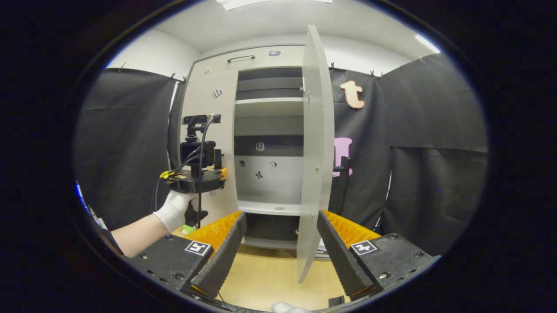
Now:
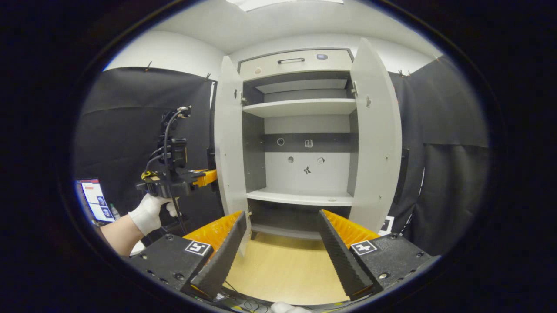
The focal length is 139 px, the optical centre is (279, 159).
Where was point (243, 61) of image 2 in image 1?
[197, 61]
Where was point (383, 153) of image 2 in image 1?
[316, 161]
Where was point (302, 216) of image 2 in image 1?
[256, 222]
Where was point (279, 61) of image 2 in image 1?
[229, 60]
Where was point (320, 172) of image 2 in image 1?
[272, 177]
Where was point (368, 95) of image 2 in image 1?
[309, 91]
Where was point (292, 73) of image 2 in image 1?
[241, 72]
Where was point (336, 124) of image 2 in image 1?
[290, 126]
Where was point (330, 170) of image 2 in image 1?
[282, 175]
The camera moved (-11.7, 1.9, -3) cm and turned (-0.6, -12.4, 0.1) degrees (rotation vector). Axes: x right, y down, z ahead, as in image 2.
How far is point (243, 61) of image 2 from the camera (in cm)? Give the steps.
Match in image 1: (197, 61)
Lens distortion: too large to triangulate
Depth ≈ 53.5 cm
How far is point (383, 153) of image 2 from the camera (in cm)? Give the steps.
Match in image 1: (316, 161)
Lens distortion: too large to triangulate
Depth ≈ 25.3 cm
